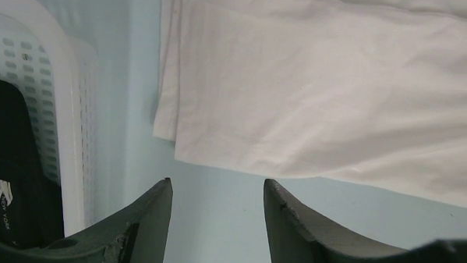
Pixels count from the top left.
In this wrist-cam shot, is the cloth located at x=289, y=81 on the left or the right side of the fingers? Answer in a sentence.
To bring the tool in line with the cloth located at x=289, y=81, nudge it right.
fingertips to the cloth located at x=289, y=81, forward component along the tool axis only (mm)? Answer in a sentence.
The gripper's remaining advance to be level with the cloth located at x=289, y=81 is 116 mm.
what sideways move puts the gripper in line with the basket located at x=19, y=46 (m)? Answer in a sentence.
The sideways correction needed to align the end effector with the basket located at x=19, y=46 is 0.170 m left.
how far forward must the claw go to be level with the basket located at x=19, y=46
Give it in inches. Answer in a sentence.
In the gripper's forward direction, the gap from the tips to the basket located at x=19, y=46 measures 6.0 in.
